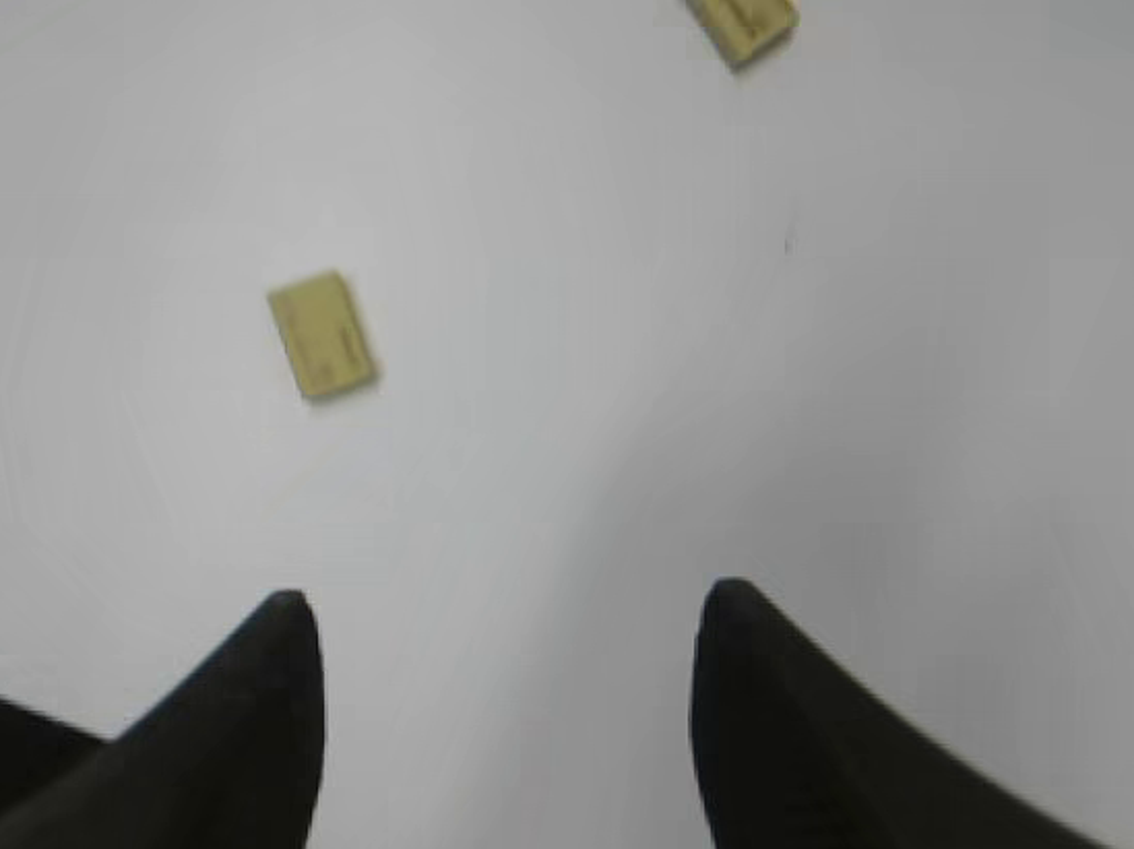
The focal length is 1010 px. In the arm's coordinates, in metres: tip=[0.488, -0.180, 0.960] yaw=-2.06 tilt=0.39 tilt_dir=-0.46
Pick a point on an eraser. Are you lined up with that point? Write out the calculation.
Eraser: at (325, 335)
Going straight down, the gripper lands at: (511, 518)
Gap right in the picture ≈ -0.051 m
Gap up in the picture ≈ 0.052 m
Picture right, in the arm's axes = (cos(yaw), sin(yaw)) = (cos(-2.06), sin(-2.06)) = (-0.470, -0.883)
Picture up, in the arm's axes = (-sin(yaw), cos(yaw)) = (0.883, -0.470)
Move = gap right × picture right + gap up × picture up = -0.051 × (-0.470, -0.883) + 0.052 × (0.883, -0.470) = (0.070, 0.021) m
New position = tip + move = (0.488, -0.180) + (0.070, 0.021) = (0.558, -0.159) m
Distance to move = √(0.070² + 0.021²) = 0.073 m
Lined up (within 0.02 m)? 0.073 ≥ 0.02, so no
